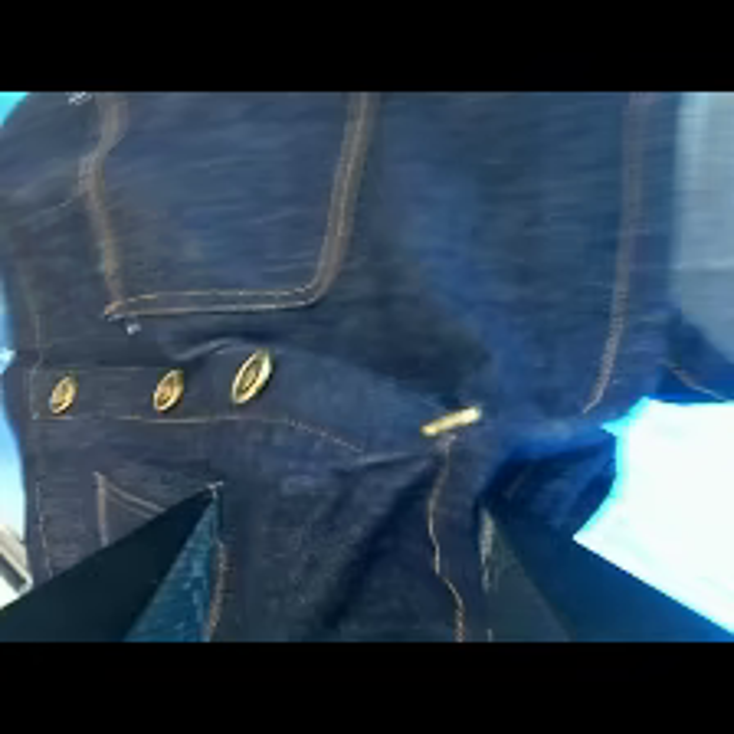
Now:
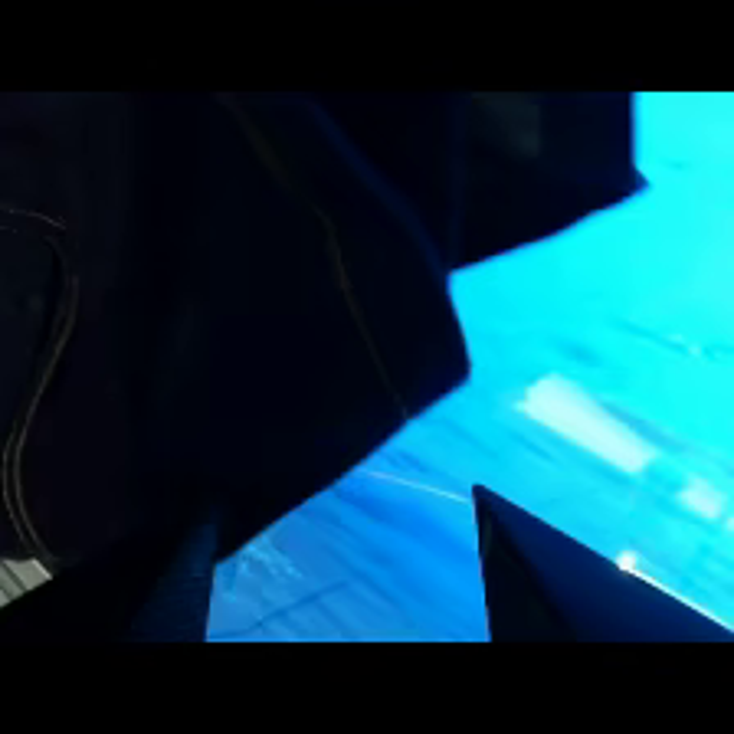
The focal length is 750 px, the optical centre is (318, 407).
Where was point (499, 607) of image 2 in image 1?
on the gripper
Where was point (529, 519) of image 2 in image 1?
on the gripper
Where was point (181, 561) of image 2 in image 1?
on the gripper
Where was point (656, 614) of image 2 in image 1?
on the gripper
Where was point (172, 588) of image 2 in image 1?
on the gripper
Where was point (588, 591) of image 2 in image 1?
on the gripper
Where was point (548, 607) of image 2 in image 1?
on the gripper
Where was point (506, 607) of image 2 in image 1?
on the gripper
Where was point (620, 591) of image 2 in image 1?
on the gripper
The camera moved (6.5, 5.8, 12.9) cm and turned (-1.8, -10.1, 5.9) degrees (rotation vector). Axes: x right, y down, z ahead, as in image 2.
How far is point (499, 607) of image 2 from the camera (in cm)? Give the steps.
Same point in image 1: it moves with the camera, so can't triangulate
Depth: about 14.7 cm
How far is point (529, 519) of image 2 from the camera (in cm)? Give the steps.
Same point in image 1: it moves with the camera, so can't triangulate
Depth: about 14.7 cm
